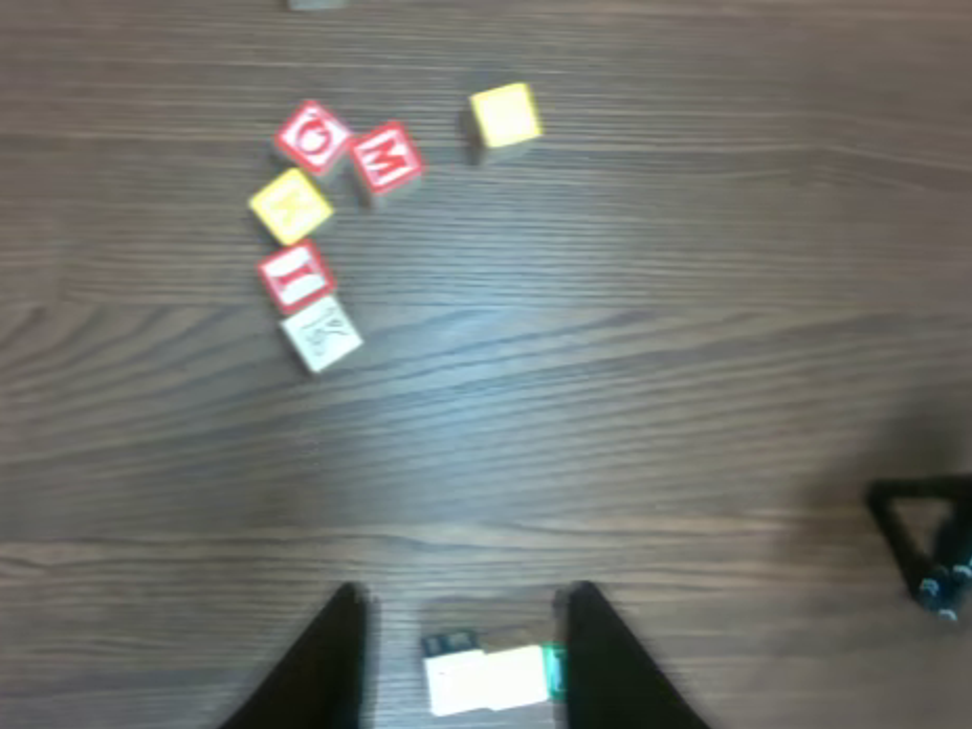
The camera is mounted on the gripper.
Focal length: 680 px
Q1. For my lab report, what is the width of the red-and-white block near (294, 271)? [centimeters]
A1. 3.0 cm.

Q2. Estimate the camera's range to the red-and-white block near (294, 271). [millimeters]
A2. 341 mm.

